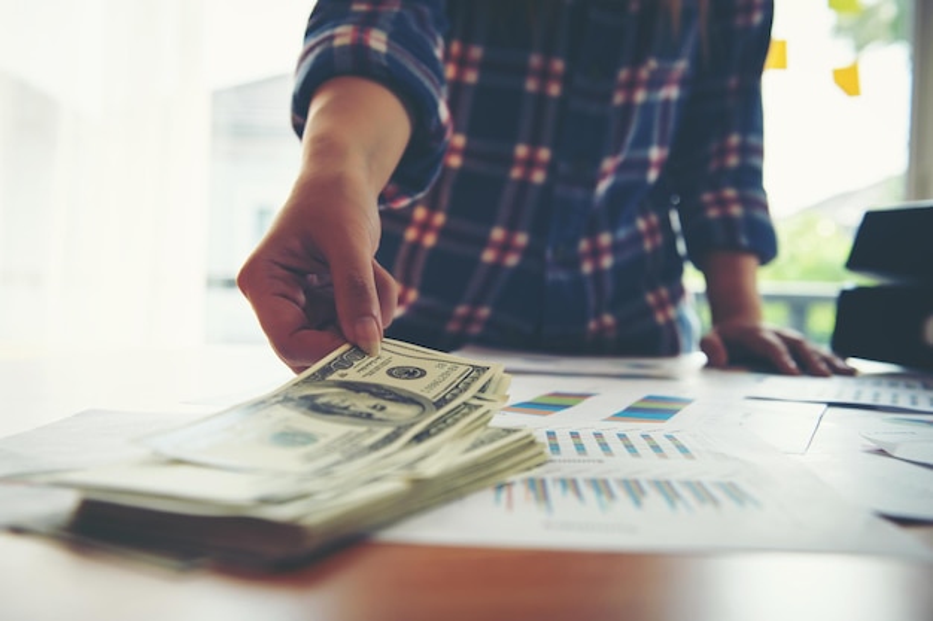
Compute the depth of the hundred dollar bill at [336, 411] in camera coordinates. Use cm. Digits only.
32.2
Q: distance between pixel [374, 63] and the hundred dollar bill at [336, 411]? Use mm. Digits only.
216
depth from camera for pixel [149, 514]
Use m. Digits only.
0.241
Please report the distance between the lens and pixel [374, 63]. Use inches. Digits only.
18.8
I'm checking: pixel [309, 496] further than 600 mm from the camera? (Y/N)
N
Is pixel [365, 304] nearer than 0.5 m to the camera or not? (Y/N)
Y
